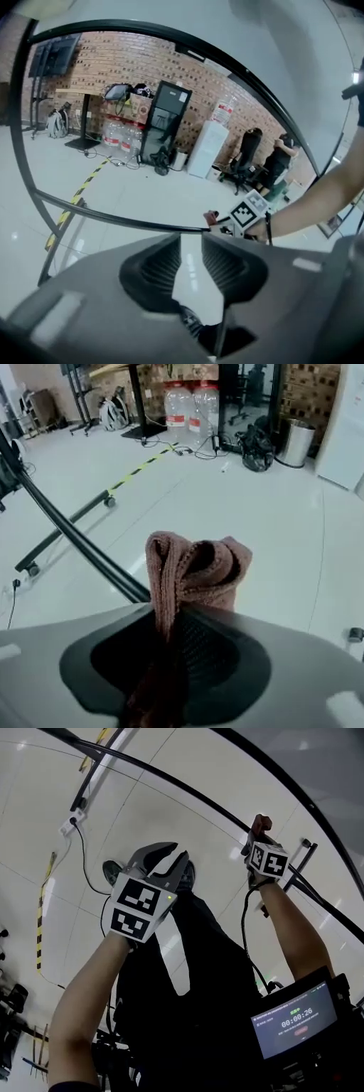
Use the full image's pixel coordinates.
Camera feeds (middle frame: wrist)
<question>From the camera, how far is the reddish cloth seen at (x=194, y=567)? Answer in feet. Reply in plain English.</question>
<answer>Looks like 0.3 feet.</answer>
<question>does the camera sit more than 2.4 feet from the spot at (x=72, y=440)
Return a boolean.</question>
<answer>true</answer>
<question>How far is the spot at (x=78, y=435) from me, looking through this camera? Answer in feet. Reply in plain English.</question>
<answer>5.7 feet, roughly.</answer>
<question>The spot at (x=47, y=465) — depth? Answer in feet. Reply in plain English.</question>
<answer>Approximately 4.1 feet.</answer>
<question>Is the spot at (x=112, y=435) nearer to the camera than the spot at (x=107, y=449), or the other way round? Reply in plain English.</question>
<answer>That's the spot at (x=107, y=449).</answer>
<question>When you look at this picture and think about how far things are from the camera, which would you say is nearer, the spot at (x=164, y=429) or the spot at (x=51, y=557)? Reply in plain English.</question>
<answer>The spot at (x=51, y=557) is nearer the lens.</answer>
<question>Give the 3D distance separating the reddish cloth seen at (x=194, y=567) and the spot at (x=164, y=429). Answer in feet. Reply in plain English.</question>
<answer>I'd say 5.9 feet.</answer>
